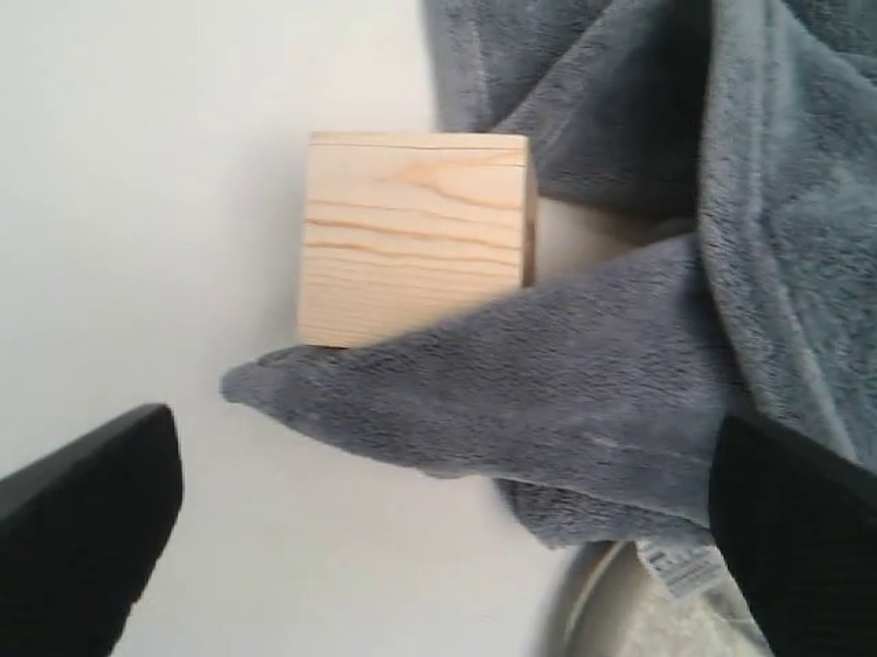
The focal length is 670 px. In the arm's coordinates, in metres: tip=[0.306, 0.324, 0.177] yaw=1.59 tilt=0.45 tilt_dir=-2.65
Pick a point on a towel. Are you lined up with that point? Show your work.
Towel: at (583, 390)
Where the gripper would land: (506, 415)
Gap right in the image: about 0.025 m
Gap up in the image: about 0.009 m
Image right, in the arm's axes = (cos(yaw), sin(yaw)) = (cos(1.59), sin(1.59)) = (-0.019, 1.000)
Image up, in the arm's axes = (-sin(yaw), cos(yaw)) = (-1.000, -0.019)
Move = gap right * image right + gap up * image up = 0.025 * (-0.019, 1.000) + 0.009 * (-1.000, -0.019) = (-0.009, 0.025) m
New position = tip + move = (0.306, 0.324) + (-0.009, 0.025) = (0.297, 0.349) m
Distance to move = sqrt((-0.009)^2 + 0.025^2) = 0.027 m
Lined up (within 0.02 m)? 0.027 >= 0.02, so no
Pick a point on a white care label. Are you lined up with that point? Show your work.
White care label: at (687, 571)
Where the gripper would land: (506, 415)
Gap right in the image: about 0.068 m
Gap up in the image: about -0.069 m
Image right, in the arm's axes = (cos(yaw), sin(yaw)) = (cos(1.59), sin(1.59)) = (-0.019, 1.000)
Image up, in the arm's axes = (-sin(yaw), cos(yaw)) = (-1.000, -0.019)
Move = gap right * image right + gap up * image up = 0.068 * (-0.019, 1.000) + (-0.069) * (-1.000, -0.019) = (0.068, 0.069) m
New position = tip + move = (0.306, 0.324) + (0.068, 0.069) = (0.374, 0.393) m
Distance to move = sqrt(0.068^2 + 0.069^2) = 0.097 m
Lined up (within 0.02 m)? 0.097 >= 0.02, so no
